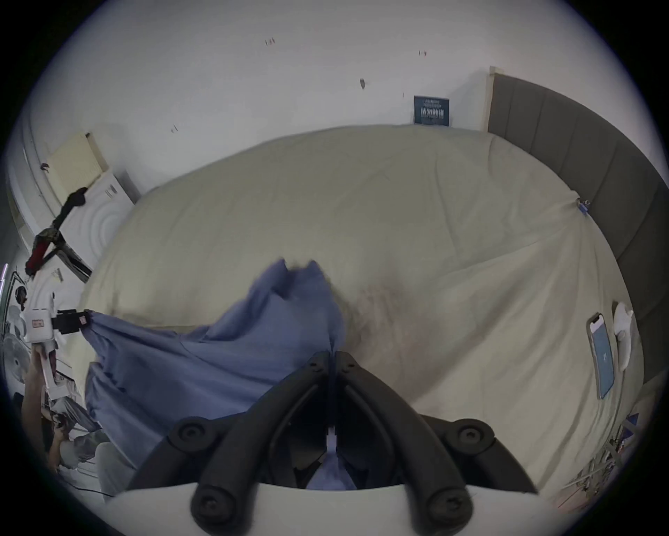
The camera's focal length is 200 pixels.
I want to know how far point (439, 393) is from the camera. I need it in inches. Looks like 6.3 inches.
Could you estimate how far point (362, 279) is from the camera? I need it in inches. Point (362, 279) sits about 9.9 inches away.
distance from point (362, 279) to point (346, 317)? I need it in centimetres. About 5.4 centimetres, straight-line.
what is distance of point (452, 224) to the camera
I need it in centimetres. Estimated at 27.7 centimetres.
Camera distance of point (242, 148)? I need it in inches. I'd say 31.8 inches.
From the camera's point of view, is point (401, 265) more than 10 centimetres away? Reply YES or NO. YES
